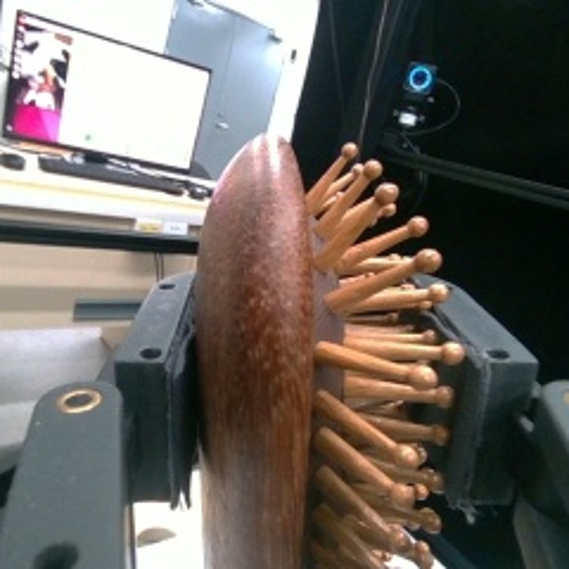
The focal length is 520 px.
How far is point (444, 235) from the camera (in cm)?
137.1
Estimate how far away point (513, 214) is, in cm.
120.5
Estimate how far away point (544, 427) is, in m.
0.073
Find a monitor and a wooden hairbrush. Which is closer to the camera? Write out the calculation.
Monitor: pixel (103, 100), depth ≈ 160.0 cm
Wooden hairbrush: pixel (328, 290), depth ≈ 10.8 cm
Comparison: 10.8 < 160.0
Closer: wooden hairbrush
